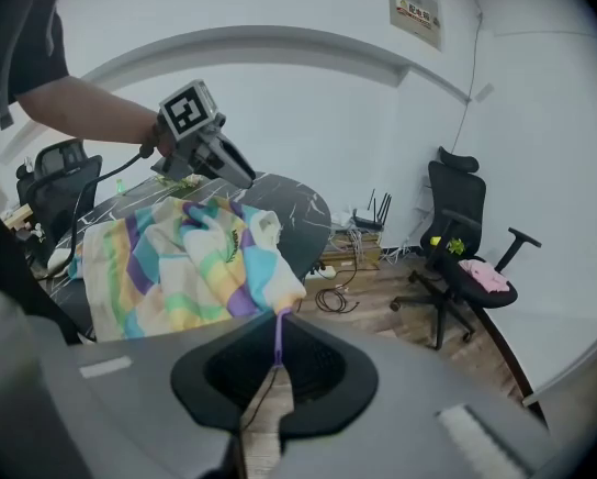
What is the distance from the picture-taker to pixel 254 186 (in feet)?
1.765

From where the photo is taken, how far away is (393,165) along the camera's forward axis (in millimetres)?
1067

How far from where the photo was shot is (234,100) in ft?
2.383

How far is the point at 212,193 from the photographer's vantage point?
0.454m

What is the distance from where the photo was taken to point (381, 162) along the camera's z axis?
1.083m

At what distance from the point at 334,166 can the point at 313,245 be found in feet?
3.103

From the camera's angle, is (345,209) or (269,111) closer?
(269,111)

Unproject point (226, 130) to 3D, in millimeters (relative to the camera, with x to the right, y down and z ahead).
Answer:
(-420, -654, 814)

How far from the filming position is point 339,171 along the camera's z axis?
3.571ft

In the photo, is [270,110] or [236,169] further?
[270,110]

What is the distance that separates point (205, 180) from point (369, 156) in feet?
3.469

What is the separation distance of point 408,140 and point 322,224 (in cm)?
116.1

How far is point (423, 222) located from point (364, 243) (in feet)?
2.193

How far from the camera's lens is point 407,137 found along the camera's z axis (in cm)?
95.0

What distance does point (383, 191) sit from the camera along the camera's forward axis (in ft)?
3.870

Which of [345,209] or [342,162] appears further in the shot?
[345,209]

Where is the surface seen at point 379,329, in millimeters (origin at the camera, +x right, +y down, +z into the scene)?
(502, 550, 915)

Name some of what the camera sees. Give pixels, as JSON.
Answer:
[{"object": "pink cloth", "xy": [481, 274]}, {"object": "black office chair", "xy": [465, 252]}, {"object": "small poster", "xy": [416, 4]}]
